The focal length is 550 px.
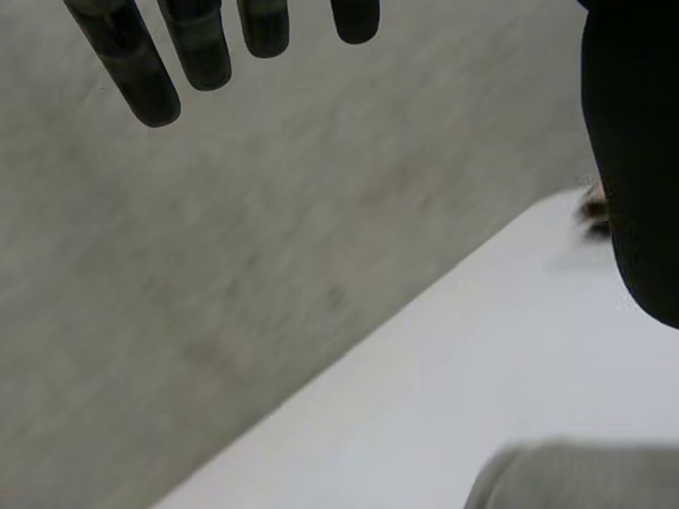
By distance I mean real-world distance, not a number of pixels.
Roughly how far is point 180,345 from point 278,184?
0.752ft

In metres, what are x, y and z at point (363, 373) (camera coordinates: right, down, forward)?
(0.029, 0.137, 0.630)

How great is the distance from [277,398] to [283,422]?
0.053m

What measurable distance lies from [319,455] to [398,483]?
0.394 ft

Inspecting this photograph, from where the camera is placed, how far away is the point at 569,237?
0.693 metres

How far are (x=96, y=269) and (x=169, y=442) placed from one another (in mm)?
204

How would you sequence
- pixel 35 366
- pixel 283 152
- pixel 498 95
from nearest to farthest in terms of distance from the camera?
pixel 35 366, pixel 283 152, pixel 498 95

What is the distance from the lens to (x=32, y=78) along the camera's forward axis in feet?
1.869

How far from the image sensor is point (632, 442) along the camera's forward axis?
1.065ft

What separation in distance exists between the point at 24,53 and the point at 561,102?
0.861 meters

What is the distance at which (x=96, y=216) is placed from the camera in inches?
23.25

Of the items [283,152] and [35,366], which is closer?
[35,366]

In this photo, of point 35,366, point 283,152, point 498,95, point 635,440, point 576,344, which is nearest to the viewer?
point 635,440

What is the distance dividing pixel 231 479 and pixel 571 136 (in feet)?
2.755

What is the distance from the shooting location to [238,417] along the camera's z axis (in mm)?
650

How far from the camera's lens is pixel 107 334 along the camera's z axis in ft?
1.927

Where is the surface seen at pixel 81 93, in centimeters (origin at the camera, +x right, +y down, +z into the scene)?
(-27.3, -17.1, 59.2)

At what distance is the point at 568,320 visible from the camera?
49.9 cm

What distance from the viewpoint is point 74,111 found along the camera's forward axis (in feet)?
1.924

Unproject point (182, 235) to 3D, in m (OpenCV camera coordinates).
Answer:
(-0.178, -0.021, 0.634)

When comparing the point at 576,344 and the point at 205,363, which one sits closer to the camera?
the point at 576,344

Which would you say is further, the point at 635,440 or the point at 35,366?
the point at 35,366

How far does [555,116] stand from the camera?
3.245ft
